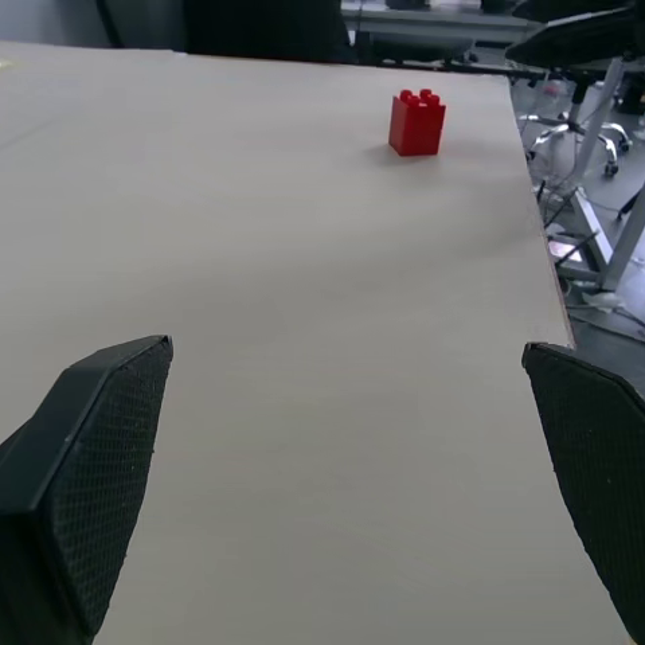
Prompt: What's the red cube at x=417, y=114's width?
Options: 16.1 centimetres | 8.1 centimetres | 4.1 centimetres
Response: 4.1 centimetres

